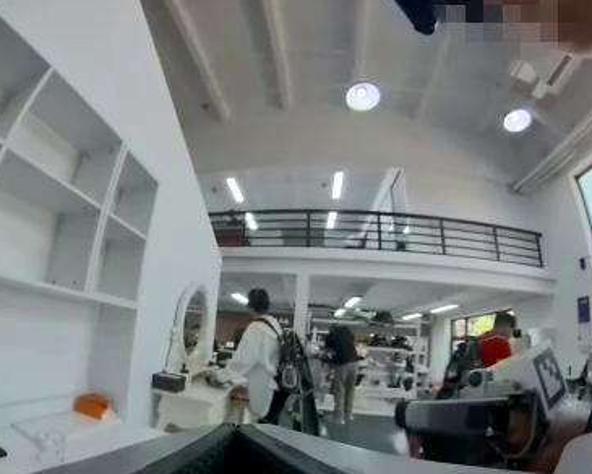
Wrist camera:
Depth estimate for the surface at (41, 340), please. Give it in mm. That's 537 mm.
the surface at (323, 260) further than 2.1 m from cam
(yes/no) Yes
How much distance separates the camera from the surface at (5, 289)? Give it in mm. It's roughly 442 mm from the lens.
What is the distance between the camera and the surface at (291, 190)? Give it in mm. 5427 mm.
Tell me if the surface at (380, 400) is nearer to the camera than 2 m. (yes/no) No
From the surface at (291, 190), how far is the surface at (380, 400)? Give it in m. Approximately 4.535 m.
